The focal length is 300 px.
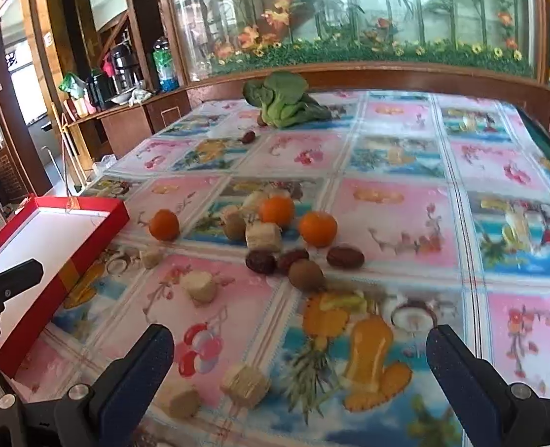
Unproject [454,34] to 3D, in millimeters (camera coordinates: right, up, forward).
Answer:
(768, 861, 982)

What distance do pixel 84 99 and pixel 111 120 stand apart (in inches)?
12.86

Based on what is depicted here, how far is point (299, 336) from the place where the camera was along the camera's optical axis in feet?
0.639

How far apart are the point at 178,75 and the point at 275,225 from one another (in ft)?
5.000

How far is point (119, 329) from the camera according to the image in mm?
225

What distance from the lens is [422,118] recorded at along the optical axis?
18.83 inches

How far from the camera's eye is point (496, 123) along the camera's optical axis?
0.426 m

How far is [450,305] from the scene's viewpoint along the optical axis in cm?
18.6

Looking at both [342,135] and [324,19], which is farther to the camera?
[324,19]

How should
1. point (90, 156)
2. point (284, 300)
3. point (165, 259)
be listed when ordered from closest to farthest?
point (284, 300) → point (165, 259) → point (90, 156)

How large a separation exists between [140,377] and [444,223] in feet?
0.902

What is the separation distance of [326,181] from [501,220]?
0.665 feet

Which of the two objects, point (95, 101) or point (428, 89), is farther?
point (95, 101)

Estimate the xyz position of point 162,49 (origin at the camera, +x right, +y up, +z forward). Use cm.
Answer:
(-61.4, 92.1, 134.3)

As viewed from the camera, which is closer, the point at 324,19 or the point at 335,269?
the point at 335,269

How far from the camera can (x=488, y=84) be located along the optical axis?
3.203ft

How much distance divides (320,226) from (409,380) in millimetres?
143

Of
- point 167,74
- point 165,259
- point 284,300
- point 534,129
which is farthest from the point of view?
point 167,74

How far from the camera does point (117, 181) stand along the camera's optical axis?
0.478m

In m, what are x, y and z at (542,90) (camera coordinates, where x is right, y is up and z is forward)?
(1.170, 0.625, 0.859)

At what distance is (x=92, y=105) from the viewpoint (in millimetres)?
1483

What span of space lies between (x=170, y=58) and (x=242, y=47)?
40.2cm

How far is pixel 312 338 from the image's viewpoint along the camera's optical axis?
0.630ft
